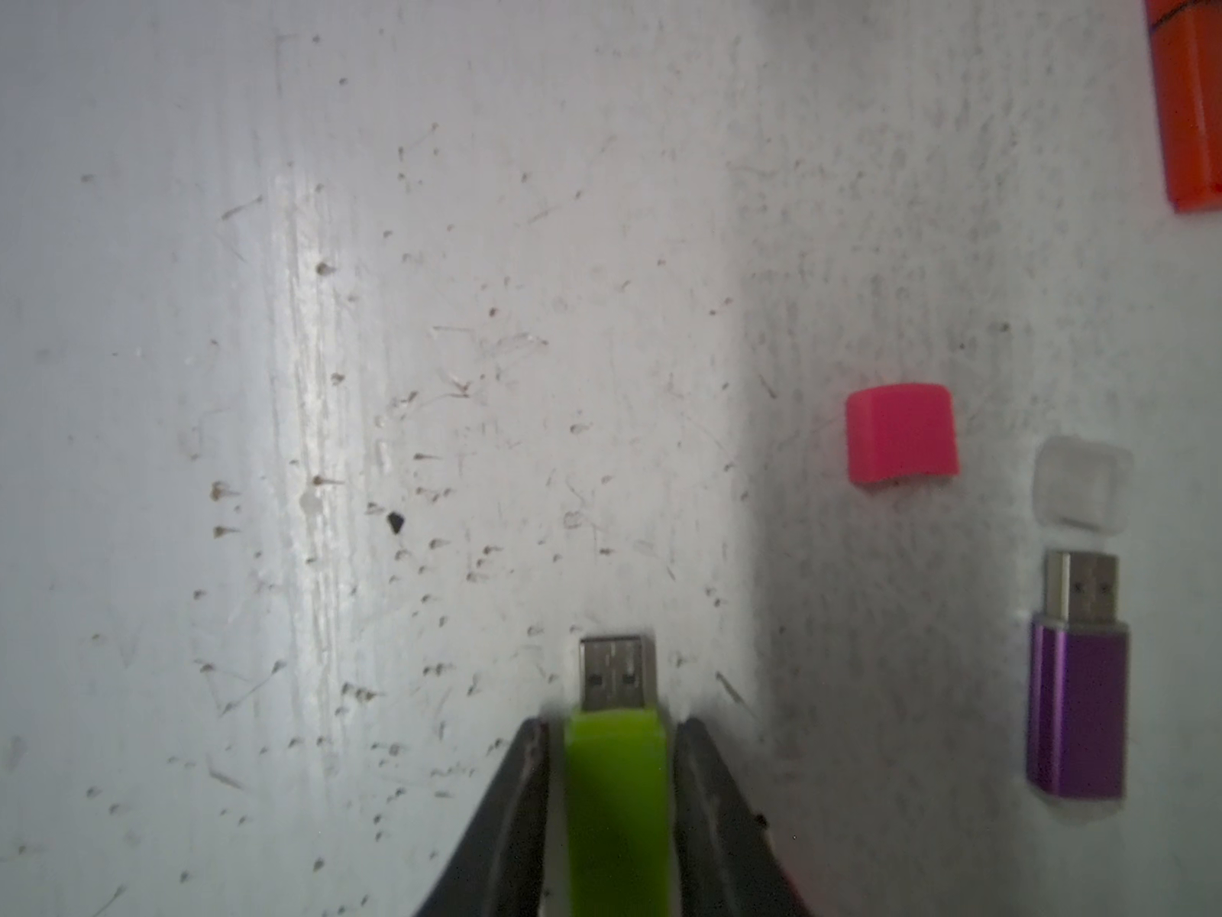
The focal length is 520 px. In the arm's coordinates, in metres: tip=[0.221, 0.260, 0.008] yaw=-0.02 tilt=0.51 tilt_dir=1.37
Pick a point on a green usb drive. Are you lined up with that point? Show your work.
Green usb drive: pixel (619, 792)
Spot straight below the gripper: (616, 748)
Error right in the picture ≈ 0.000 m
Error up in the picture ≈ -0.005 m
Picture right, in the arm's axes = (cos(yaw), sin(yaw)) = (cos(-0.02), sin(-0.02)) = (1.000, -0.020)
Picture up, in the arm's axes = (-sin(yaw), cos(yaw)) = (0.020, 1.000)
Move = error right × picture right + error up × picture up = 0.000 × (1.000, -0.020) + (-0.005) × (0.020, 1.000) = (0.000, -0.005) m
New position = tip + move = (0.221, 0.260) + (0.000, -0.005) = (0.221, 0.255) m
Length of the move = √(0.000² + (-0.005)²) = 0.005 m
Lined up (within 0.02 m)? 0.005 < 0.02, so yes
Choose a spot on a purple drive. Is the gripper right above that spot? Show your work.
Purple drive: pixel (1078, 707)
Spot straight below the gripper: (616, 748)
Error right in the picture ≈ 0.091 m
Error up in the picture ≈ 0.006 m
Picture right, in the arm's axes = (cos(yaw), sin(yaw)) = (cos(-0.02), sin(-0.02)) = (1.000, -0.020)
Picture up, in the arm's axes = (-sin(yaw), cos(yaw)) = (0.020, 1.000)
Move = error right × picture right + error up × picture up = 0.091 × (1.000, -0.020) + 0.006 × (0.020, 1.000) = (0.091, 0.004) m
New position = tip + move = (0.221, 0.260) + (0.091, 0.004) = (0.312, 0.264) m
Length of the move = √(0.091² + 0.004²) = 0.091 m
Lined up (within 0.02 m)? 0.091 ≥ 0.02, so no
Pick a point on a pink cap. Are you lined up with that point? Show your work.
Pink cap: pixel (903, 435)
Spot straight below the gripper: (616, 748)
Error right in the picture ≈ 0.054 m
Error up in the picture ≈ 0.055 m
Picture right, in the arm's axes = (cos(yaw), sin(yaw)) = (cos(-0.02), sin(-0.02)) = (1.000, -0.020)
Picture up, in the arm's axes = (-sin(yaw), cos(yaw)) = (0.020, 1.000)
Move = error right × picture right + error up × picture up = 0.054 × (1.000, -0.020) + 0.055 × (0.020, 1.000) = (0.055, 0.054) m
New position = tip + move = (0.221, 0.260) + (0.055, 0.054) = (0.276, 0.314) m
Length of the move = √(0.055² + 0.054²) = 0.077 m
Lined up (within 0.02 m)? 0.077 ≥ 0.02, so no
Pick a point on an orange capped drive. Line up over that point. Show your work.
Orange capped drive: pixel (1210, 104)
Spot straight below the gripper: (616, 748)
Error right in the picture ≈ 0.122 m
Error up in the picture ≈ 0.120 m
Picture right, in the arm's axes = (cos(yaw), sin(yaw)) = (cos(-0.02), sin(-0.02)) = (1.000, -0.020)
Picture up, in the arm's axes = (-sin(yaw), cos(yaw)) = (0.020, 1.000)
Move = error right × picture right + error up × picture up = 0.122 × (1.000, -0.020) + 0.120 × (0.020, 1.000) = (0.124, 0.118) m
New position = tip + move = (0.221, 0.260) + (0.124, 0.118) = (0.345, 0.378) m
Length of the move = √(0.124² + 0.118²) = 0.171 m
Lined up to begin with (within 0.02 m)? 0.171 ≥ 0.02, so no
